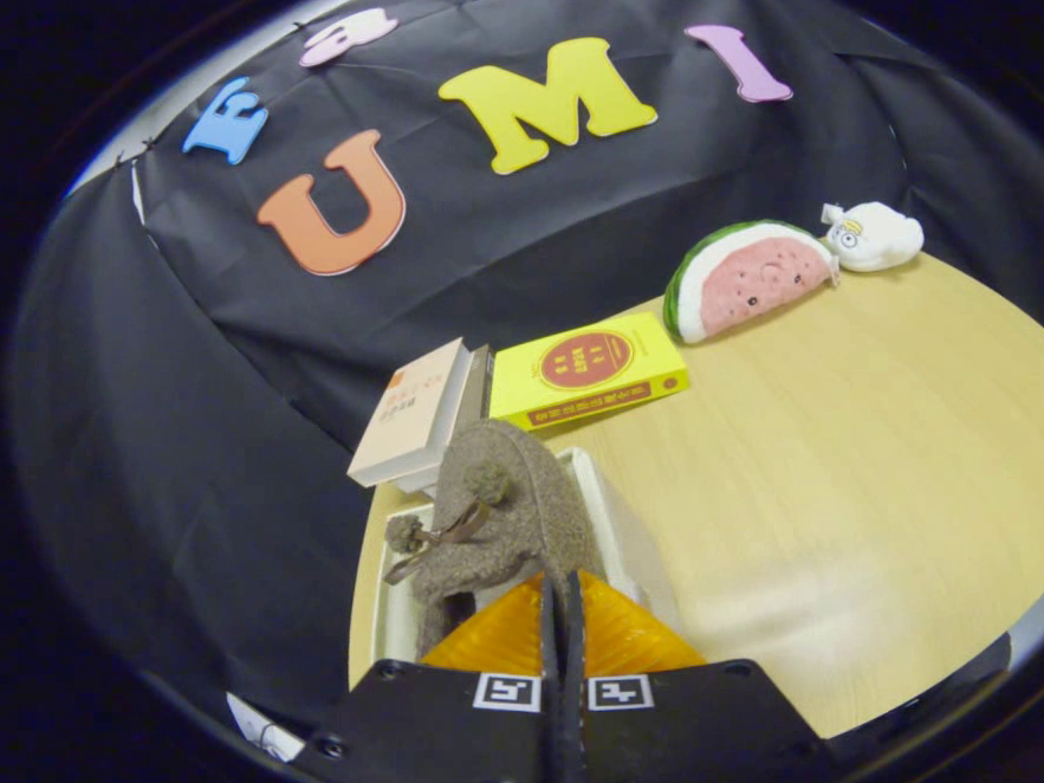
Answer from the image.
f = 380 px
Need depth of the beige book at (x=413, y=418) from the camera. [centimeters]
About 50.8 centimeters from the camera.
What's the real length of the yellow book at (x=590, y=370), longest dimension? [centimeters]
I'd say 26.7 centimeters.
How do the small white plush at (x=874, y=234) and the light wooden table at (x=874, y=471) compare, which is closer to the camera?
The light wooden table sits closer.
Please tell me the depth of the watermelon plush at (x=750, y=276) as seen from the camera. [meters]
The camera is 0.473 meters from the watermelon plush at (x=750, y=276).
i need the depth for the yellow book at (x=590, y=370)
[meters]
0.512 meters.
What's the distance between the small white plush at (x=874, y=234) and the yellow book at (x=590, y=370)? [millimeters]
It comes to 566 millimeters.
